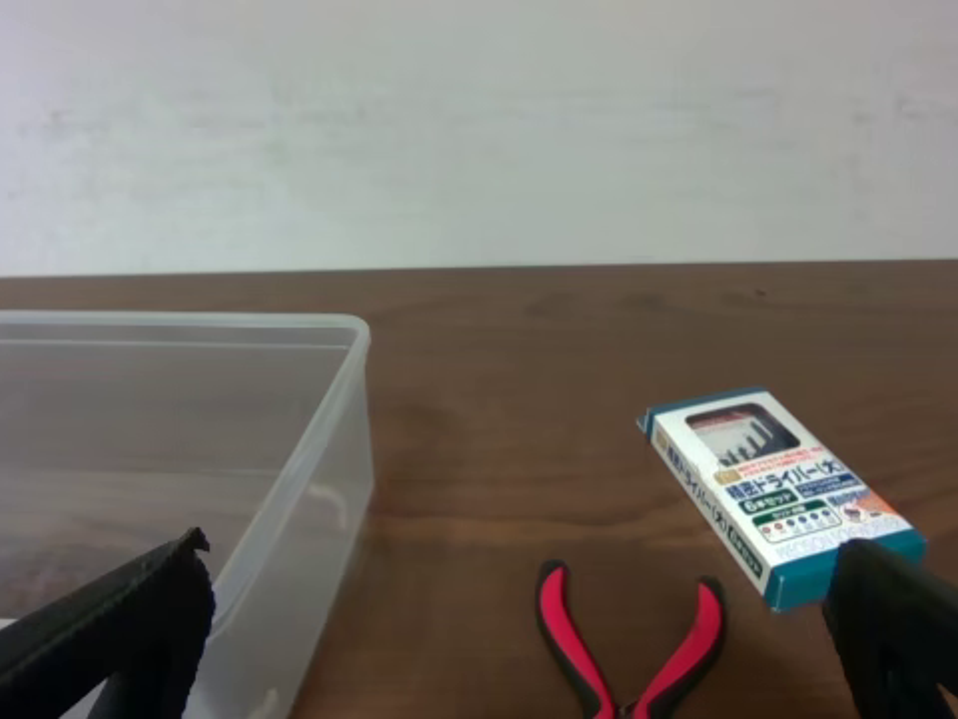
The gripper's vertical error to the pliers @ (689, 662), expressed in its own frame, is 0.144 meters down.
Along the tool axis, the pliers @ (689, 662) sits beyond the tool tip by 0.110 meters.
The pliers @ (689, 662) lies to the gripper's right.
